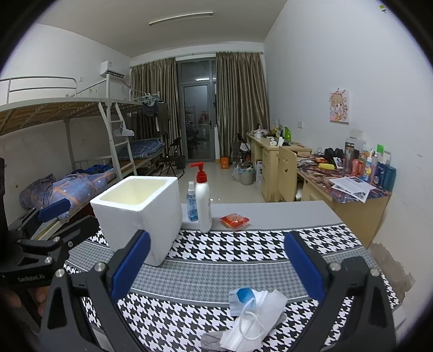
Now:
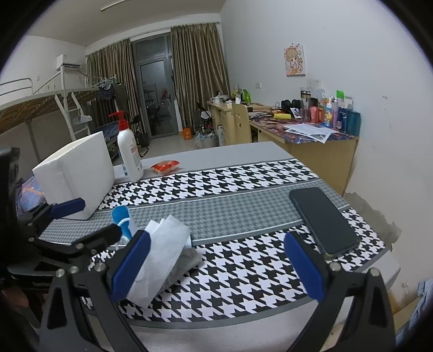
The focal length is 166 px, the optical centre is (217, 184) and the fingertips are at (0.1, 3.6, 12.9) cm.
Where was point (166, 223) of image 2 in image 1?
[272, 295]
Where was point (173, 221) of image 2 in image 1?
[278, 294]
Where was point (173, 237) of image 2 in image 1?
[278, 305]
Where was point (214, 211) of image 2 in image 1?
[288, 275]
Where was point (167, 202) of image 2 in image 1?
[245, 262]
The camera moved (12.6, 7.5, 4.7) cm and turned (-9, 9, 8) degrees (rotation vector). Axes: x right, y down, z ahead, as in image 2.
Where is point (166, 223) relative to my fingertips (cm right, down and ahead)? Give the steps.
Same point in image 1: (272, 295)
Lens distortion: too large to triangulate
Estimated depth ≈ 17.9 cm
Right of the camera ≈ -5.7 cm
Down from the camera ≈ 4.4 cm
From the fingertips = (right, down, depth) - fingertips = (-5.7, 4.4, 17.9) - (0.1, 3.6, 12.9) = (-5.8, 0.8, 5.0) cm
Between the fingers? no
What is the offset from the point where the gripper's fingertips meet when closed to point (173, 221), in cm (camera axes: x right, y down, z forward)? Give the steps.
Same point in image 1: (278, 294)
Lens distortion: too large to triangulate
Estimated depth ≈ 18.0 cm
Right of the camera ≈ -4.9 cm
Down from the camera ≈ 4.2 cm
From the fingertips = (right, down, depth) - fingertips = (-4.9, 4.2, 18.0) - (0.1, 3.6, 12.9) = (-5.0, 0.6, 5.1) cm
Between the fingers? no
